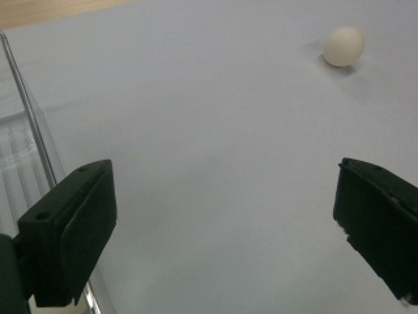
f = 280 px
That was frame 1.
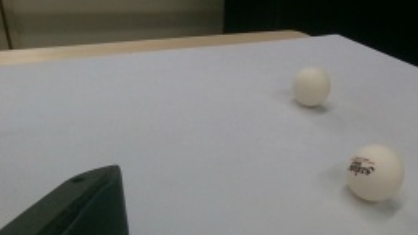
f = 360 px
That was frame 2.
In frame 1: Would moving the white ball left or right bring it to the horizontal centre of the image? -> left
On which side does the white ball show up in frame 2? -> right
